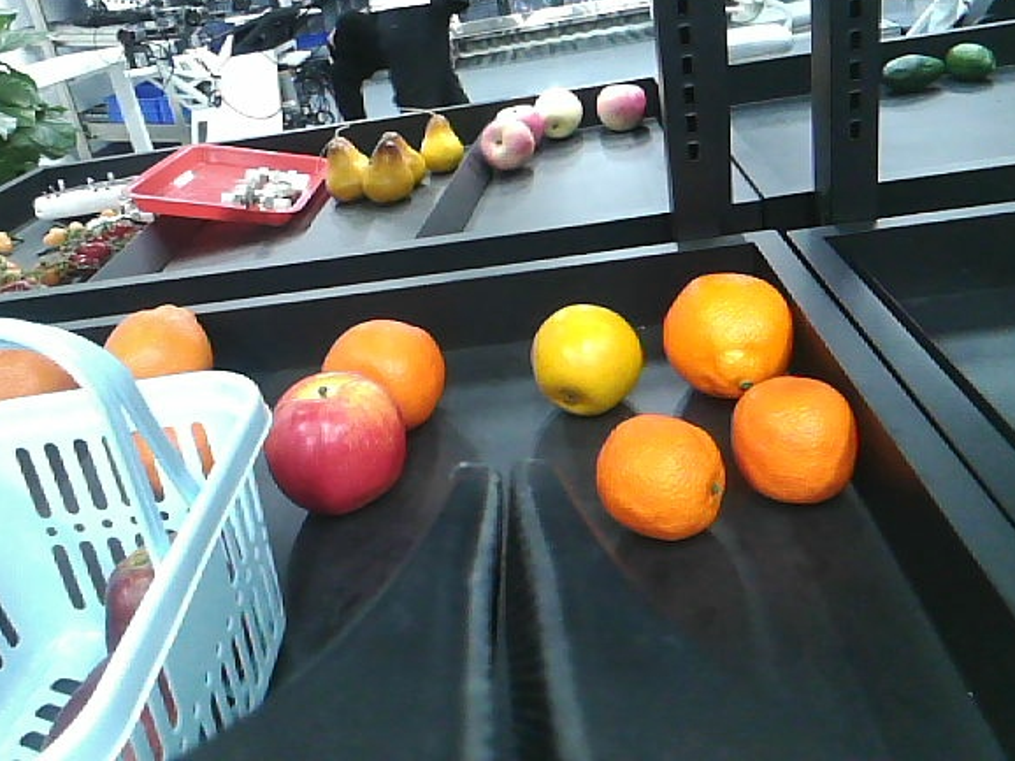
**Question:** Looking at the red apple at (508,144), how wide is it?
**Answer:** The red apple at (508,144) has a width of 7.5 cm.

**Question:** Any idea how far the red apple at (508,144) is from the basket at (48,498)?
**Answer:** Straight-line distance, the red apple at (508,144) to the basket at (48,498): 90.4 cm.

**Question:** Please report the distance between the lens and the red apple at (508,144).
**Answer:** Relative to the camera, the red apple at (508,144) sits at a depth of 128.2 cm.

